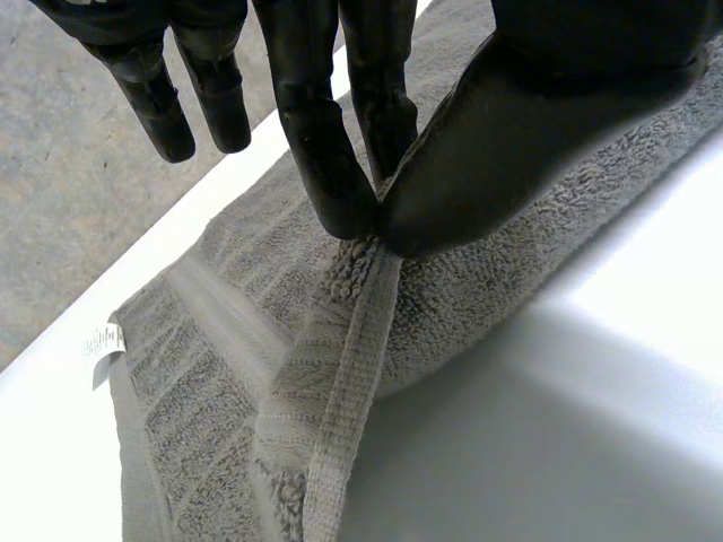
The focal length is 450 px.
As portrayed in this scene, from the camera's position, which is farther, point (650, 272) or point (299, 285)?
point (299, 285)

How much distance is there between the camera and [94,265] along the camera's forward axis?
0.629 meters

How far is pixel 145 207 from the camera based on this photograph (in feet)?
2.120

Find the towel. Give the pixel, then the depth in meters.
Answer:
(225, 395), 0.218 meters

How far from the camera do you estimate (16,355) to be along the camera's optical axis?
60.5cm

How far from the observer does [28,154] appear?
561mm

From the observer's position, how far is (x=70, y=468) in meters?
0.281

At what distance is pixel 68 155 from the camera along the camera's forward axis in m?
0.583

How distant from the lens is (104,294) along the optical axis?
54.6cm

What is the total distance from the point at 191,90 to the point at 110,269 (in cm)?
28.3

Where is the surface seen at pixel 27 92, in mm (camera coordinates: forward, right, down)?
(547, -416, -227)

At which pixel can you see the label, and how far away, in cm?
(102, 350), 33.4 cm

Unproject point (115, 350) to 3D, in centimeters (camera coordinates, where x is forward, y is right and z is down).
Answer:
(32.6, -18.3, 5.6)

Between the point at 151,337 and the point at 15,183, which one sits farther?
the point at 15,183

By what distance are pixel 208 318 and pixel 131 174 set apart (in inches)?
17.47

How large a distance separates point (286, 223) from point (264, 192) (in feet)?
0.282

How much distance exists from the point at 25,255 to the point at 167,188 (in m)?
0.203

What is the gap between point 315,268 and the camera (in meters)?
0.256

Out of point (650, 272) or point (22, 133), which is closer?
point (650, 272)
